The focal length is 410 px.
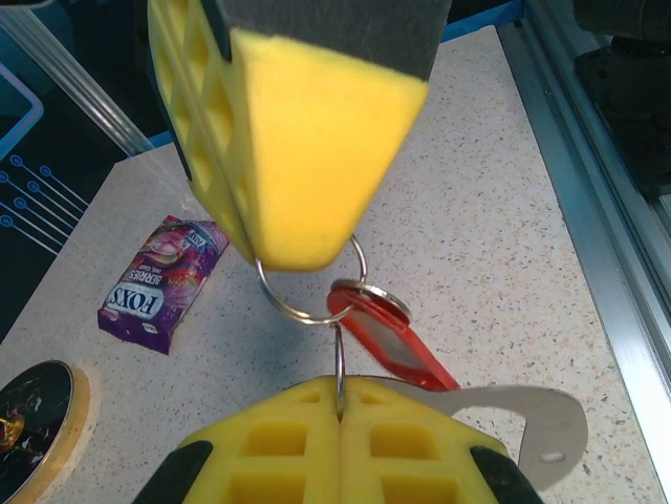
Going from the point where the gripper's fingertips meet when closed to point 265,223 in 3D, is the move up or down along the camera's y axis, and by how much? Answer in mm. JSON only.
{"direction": "up", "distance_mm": 39}

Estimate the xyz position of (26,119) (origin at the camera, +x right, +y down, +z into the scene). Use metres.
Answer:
(-0.496, -0.212, 0.649)

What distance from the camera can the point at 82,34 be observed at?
2.192 feet

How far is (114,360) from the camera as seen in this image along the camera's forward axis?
0.439 metres

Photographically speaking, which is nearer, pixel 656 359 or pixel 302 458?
pixel 302 458

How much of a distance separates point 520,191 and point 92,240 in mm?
608

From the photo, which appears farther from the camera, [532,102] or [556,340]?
[532,102]

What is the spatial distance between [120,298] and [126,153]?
470 mm

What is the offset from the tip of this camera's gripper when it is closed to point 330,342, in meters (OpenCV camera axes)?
(-0.005, 0.042, 0.247)

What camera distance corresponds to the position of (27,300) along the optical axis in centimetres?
60.2

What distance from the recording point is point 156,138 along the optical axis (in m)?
0.819

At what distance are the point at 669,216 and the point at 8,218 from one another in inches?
31.09

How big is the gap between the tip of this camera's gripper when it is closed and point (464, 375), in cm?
21.3

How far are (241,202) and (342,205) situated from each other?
0.70 inches

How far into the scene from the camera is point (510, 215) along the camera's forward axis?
1.127ft

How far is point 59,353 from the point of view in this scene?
489 millimetres

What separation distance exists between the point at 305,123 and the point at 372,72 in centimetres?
1.4

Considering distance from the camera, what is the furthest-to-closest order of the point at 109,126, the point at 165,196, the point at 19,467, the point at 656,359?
the point at 109,126
the point at 165,196
the point at 19,467
the point at 656,359

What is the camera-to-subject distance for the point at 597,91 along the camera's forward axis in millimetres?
378

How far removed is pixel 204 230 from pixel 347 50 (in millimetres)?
432

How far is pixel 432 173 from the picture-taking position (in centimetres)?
41.3

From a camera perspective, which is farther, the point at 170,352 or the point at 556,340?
the point at 170,352

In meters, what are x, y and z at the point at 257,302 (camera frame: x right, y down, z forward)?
(-0.077, 0.051, 0.404)

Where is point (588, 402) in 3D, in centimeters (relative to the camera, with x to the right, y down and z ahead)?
(15.1, 9.0, 24.1)

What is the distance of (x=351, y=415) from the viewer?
0.073 metres

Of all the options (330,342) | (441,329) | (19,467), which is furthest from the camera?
(19,467)

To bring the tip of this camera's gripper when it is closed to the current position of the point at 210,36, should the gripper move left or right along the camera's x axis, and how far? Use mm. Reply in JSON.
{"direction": "left", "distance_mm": 21}
